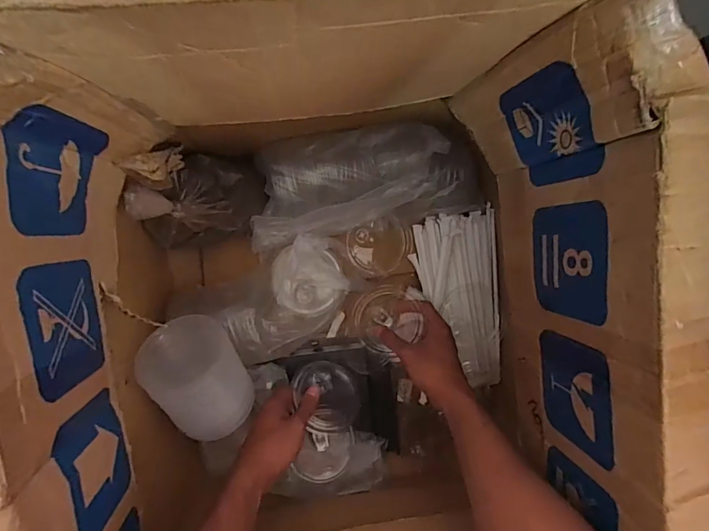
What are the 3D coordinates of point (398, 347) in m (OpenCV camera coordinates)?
(0.055, 0.103, 0.520)

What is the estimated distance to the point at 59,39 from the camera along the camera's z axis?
21.1 cm

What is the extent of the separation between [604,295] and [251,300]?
1.245 ft

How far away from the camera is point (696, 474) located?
0.25m

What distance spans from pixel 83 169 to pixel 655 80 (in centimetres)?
39.0

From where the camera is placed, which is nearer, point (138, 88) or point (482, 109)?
point (138, 88)

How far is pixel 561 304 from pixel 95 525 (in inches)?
15.00

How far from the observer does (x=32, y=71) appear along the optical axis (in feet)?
0.75

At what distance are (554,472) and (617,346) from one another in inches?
6.50

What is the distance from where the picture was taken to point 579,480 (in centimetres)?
33.9

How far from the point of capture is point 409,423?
0.62m

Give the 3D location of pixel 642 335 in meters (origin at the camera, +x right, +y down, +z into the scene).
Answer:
(0.174, 0.042, 0.253)

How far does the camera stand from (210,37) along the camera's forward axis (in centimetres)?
22.7

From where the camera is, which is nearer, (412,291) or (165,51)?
(165,51)

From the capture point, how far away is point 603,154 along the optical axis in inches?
10.91

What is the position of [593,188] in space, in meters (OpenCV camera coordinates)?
(0.167, -0.054, 0.293)

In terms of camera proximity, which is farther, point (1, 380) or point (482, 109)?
point (482, 109)

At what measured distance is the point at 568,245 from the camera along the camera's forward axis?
324 millimetres

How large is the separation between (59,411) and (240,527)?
0.18 meters

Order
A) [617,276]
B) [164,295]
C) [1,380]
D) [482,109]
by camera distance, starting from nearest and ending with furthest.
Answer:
[1,380] < [617,276] < [482,109] < [164,295]

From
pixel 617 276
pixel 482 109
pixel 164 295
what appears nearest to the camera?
pixel 617 276

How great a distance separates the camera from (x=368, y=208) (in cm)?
54.3

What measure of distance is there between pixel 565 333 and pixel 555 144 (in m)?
0.15
